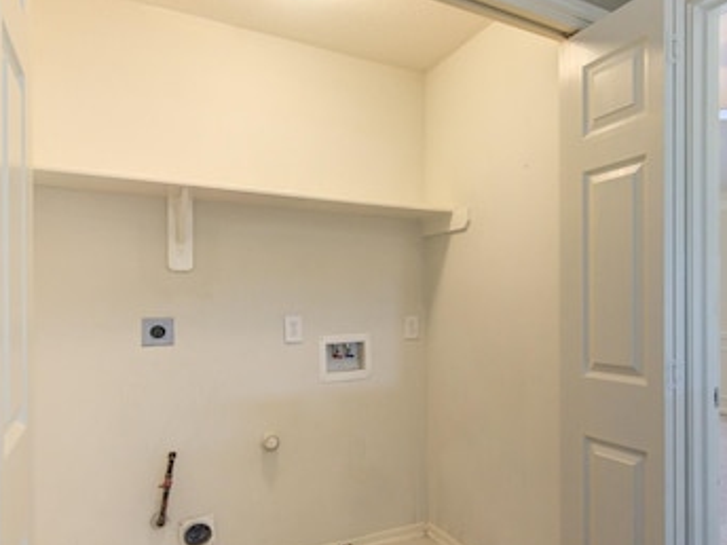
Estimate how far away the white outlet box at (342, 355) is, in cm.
272.2
